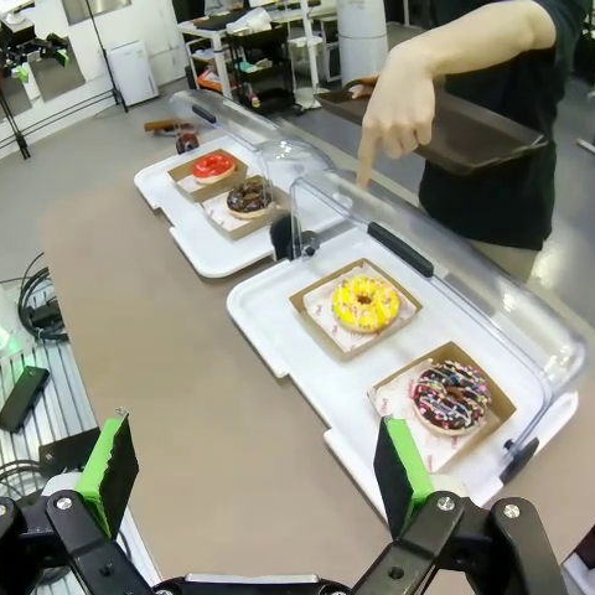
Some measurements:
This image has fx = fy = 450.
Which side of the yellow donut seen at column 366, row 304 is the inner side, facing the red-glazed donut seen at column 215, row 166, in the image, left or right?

Left.

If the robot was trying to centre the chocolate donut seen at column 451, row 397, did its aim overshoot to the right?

No.

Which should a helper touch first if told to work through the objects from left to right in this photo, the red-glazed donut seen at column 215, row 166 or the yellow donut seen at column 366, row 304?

The red-glazed donut.

